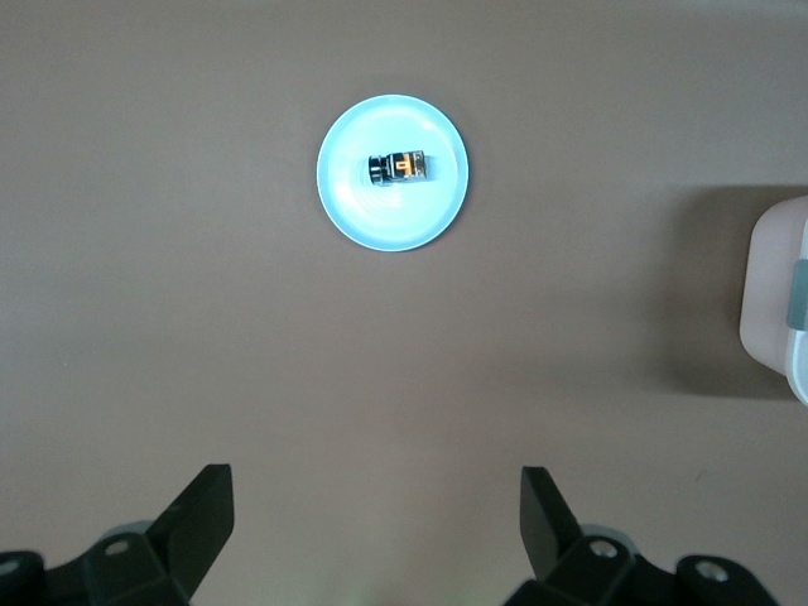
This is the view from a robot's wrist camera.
<question>I'd like to know the width of the blue plate @ (365, 213). Give it in inches. Format: JSON</question>
<answer>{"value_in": 7.3}</answer>
<question>Q: distance between the blue plate @ (365, 213) and the orange switch @ (395, 168) in inches? Format: JSON</question>
<answer>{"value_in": 2.9}</answer>
<question>Camera distance of the orange switch @ (395, 168) in inches? Format: JSON</question>
<answer>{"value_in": 22.6}</answer>
